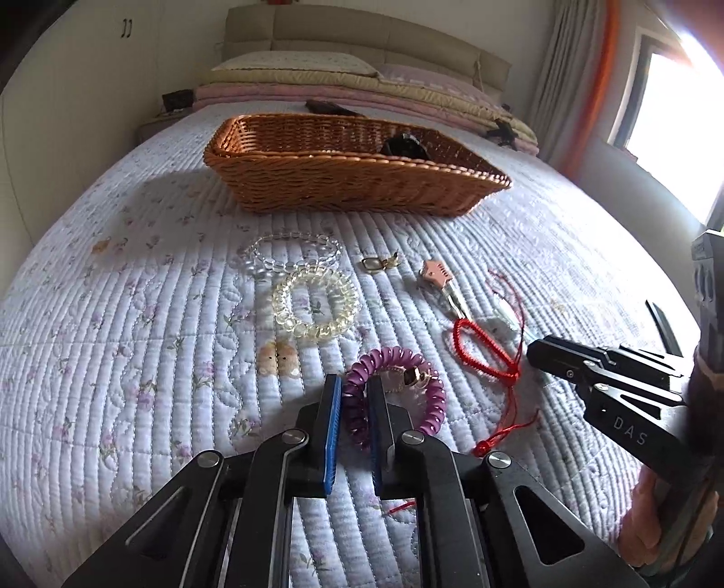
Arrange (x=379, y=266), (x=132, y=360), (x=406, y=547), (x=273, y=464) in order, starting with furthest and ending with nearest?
(x=379, y=266) > (x=132, y=360) > (x=406, y=547) > (x=273, y=464)

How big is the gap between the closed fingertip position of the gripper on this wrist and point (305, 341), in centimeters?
3.5

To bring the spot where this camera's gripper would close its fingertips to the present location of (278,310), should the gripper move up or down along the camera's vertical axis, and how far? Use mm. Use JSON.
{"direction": "up", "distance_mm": 34}

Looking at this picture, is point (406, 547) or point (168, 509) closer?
point (168, 509)

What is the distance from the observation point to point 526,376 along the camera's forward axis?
0.154 metres

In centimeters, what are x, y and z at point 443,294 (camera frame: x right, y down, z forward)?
(6.2, -1.1, 19.2)

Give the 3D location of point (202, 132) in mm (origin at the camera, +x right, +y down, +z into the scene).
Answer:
(-313, -361, 419)

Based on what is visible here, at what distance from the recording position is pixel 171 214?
206mm

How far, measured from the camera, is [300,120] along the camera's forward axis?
0.284 metres

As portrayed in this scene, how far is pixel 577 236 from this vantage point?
370 mm

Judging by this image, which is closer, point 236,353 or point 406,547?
point 406,547

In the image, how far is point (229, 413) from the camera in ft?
0.368

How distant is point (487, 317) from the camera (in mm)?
185

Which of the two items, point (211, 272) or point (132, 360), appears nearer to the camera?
point (132, 360)

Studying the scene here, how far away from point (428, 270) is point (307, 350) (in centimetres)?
10.1

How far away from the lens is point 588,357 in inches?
4.81

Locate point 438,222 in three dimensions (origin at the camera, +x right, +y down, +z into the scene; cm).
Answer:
(8.3, -8.8, 26.2)

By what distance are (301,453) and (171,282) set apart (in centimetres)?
14.8

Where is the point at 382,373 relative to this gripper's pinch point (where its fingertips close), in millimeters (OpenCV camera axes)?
(13, -4, 4)

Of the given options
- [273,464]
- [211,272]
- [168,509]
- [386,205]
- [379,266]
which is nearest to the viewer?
[168,509]

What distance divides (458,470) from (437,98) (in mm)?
1399

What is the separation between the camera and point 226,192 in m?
0.243

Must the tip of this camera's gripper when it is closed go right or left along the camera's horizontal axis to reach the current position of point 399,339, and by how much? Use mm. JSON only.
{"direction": "right", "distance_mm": 25}

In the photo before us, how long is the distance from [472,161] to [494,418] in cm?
28.4

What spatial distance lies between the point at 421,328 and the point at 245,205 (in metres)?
0.172

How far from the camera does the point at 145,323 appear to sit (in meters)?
0.132

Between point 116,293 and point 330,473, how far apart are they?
18.3cm
